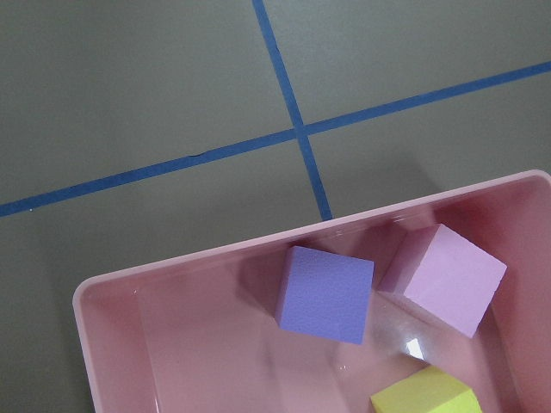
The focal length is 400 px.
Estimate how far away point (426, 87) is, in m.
0.387
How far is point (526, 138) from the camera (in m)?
0.390
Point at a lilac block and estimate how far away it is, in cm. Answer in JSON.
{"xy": [325, 286], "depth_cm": 29.4}
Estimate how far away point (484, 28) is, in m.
0.400
